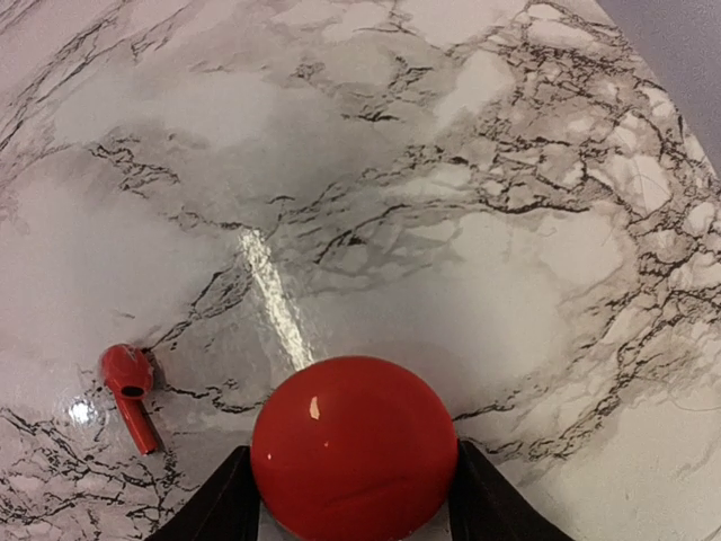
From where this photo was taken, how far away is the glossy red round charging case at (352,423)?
approx. 8.0 centimeters

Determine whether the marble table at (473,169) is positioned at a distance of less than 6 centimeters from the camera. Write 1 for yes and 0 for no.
0

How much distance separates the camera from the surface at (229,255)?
approx. 10.6 centimeters

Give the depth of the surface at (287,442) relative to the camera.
approx. 7.9 centimeters

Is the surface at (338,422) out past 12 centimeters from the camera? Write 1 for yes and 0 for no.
0

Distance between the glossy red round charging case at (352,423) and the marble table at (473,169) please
approx. 7.9 centimeters

